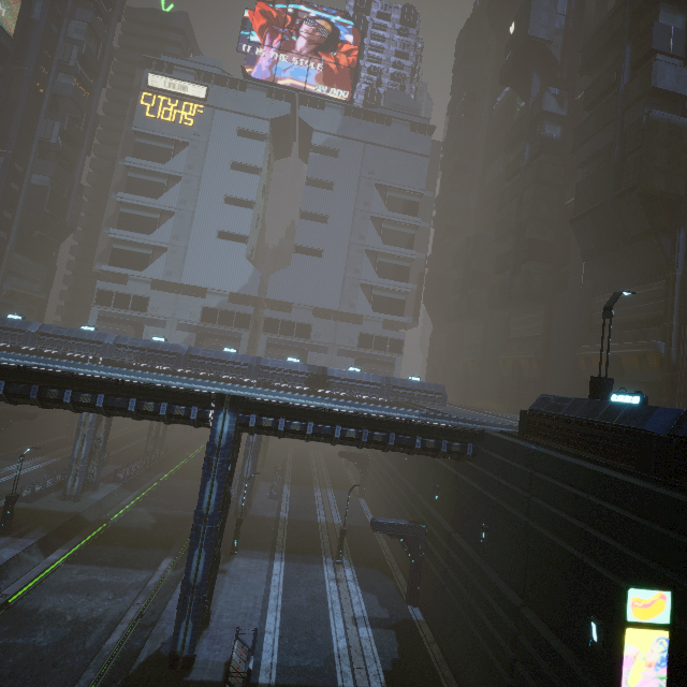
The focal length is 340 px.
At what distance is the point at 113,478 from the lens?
34375mm

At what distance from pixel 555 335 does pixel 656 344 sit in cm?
1106

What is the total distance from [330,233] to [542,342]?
1469 inches

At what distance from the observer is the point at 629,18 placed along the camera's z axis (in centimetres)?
2717

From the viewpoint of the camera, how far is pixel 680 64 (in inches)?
963

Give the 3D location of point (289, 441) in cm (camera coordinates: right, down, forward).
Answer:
(-999, 1809, 6328)

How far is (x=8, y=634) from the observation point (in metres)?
16.5

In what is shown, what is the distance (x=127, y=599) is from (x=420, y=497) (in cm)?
1888

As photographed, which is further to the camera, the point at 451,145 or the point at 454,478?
the point at 451,145

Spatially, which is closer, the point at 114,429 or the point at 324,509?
the point at 324,509

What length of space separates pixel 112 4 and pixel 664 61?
75.3 m

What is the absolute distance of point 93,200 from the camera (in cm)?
6888

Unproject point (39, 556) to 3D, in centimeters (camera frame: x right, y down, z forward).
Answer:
(-1948, 1364, 2198)

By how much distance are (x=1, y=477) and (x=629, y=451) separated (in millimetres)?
45245

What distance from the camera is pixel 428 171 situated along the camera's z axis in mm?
64688

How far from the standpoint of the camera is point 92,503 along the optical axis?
2844 centimetres

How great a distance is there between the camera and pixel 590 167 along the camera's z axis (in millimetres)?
29969

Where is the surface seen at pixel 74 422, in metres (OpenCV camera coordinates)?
(-36.65, 10.75, 46.81)

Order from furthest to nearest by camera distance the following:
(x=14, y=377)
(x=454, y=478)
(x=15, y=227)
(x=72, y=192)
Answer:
(x=72, y=192), (x=15, y=227), (x=454, y=478), (x=14, y=377)

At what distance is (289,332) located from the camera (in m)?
56.6

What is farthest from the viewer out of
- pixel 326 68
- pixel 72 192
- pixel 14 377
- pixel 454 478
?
pixel 326 68

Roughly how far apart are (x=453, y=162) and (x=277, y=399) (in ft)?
208

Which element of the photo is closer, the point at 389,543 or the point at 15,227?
the point at 389,543
